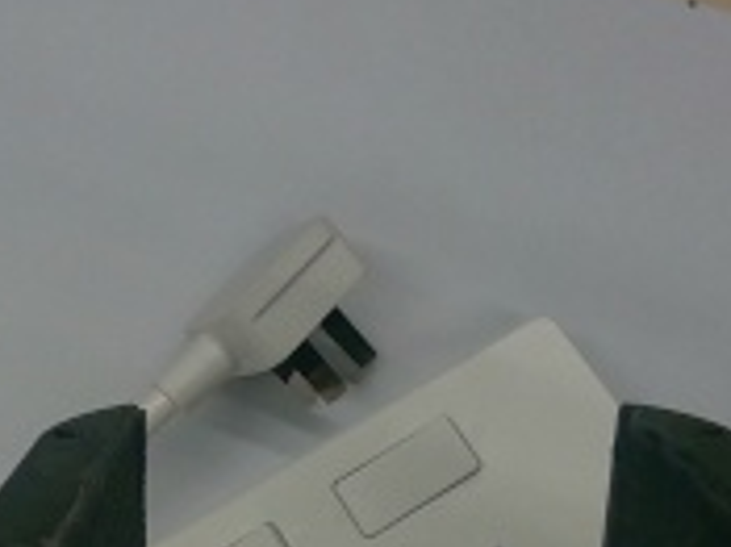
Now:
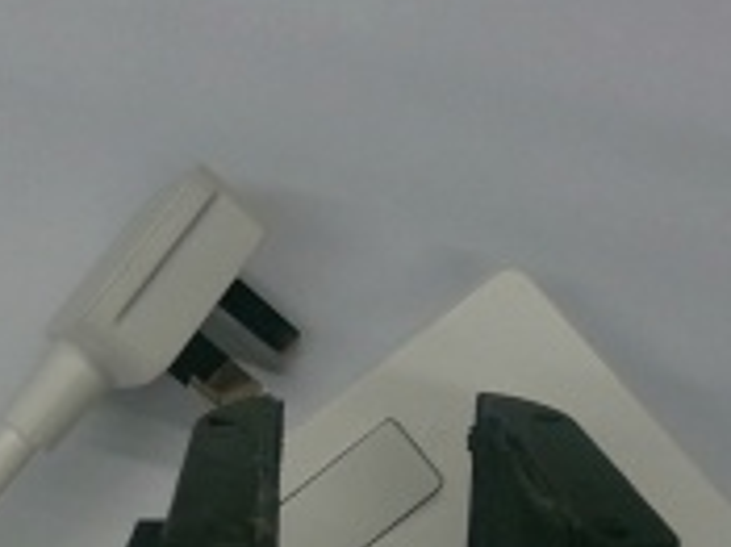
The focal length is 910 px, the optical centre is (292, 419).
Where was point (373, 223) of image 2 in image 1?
[439, 278]
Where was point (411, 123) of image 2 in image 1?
[475, 206]
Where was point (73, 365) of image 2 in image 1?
[212, 351]
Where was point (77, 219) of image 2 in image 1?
[210, 250]
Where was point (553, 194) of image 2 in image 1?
[580, 271]
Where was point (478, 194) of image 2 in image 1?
[522, 265]
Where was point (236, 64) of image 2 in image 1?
[344, 148]
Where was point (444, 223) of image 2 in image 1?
[494, 284]
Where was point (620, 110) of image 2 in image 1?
[638, 214]
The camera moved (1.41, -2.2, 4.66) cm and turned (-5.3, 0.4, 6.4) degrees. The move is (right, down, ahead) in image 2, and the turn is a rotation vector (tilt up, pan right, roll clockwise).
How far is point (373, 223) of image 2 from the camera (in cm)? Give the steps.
Same point in image 1: (439, 278)
Lens distortion: small
With the camera's turn undone = (439, 278) rotated by (5.3, -0.4, -6.4) degrees = (414, 175)
Parallax in y = 175 - 223 = -48 px
Pixels from centre = 175 - 419 = -244 px
Depth = (focal length * move down - pixels from centre * move ahead) / parallax = (910 * (-2.2) - (-244) * 4.66) / (-48) = (-2002 - (-1137.04)) / (-48) = -864.96 / (-48) = 18.0 cm
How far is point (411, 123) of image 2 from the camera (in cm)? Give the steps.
Same point in image 1: (475, 206)
Lens distortion: small
With the camera's turn undone = (475, 206) rotated by (5.3, -0.4, -6.4) degrees = (443, 96)
Parallax in x = 443 - 411 = 32 px
Pixels from centre = 443 - 292 = 151 px
Depth = (focal length * move right - pixels from centre * move ahead) / parallax = (910 * 1.41 - 151 * 4.66) / 32 = (1283.1 - 703.66) / 32 = 579.44 / 32 = 18.1 cm
